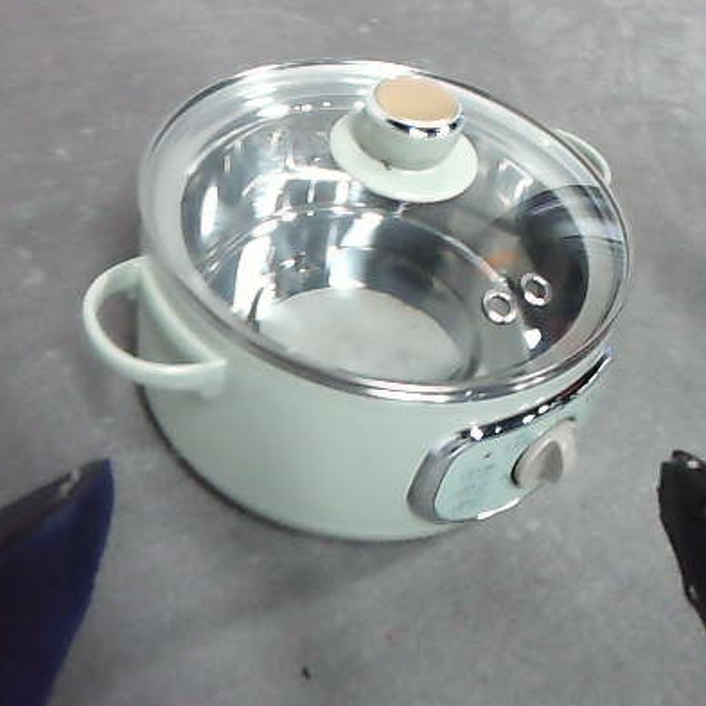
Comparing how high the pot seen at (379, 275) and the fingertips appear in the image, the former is higher.
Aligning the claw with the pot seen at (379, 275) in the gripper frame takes 1 cm left and 8 cm down.
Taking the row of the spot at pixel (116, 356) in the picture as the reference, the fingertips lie below it.
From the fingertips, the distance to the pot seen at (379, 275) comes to 38 cm.
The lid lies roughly 36 cm from the fingertips.
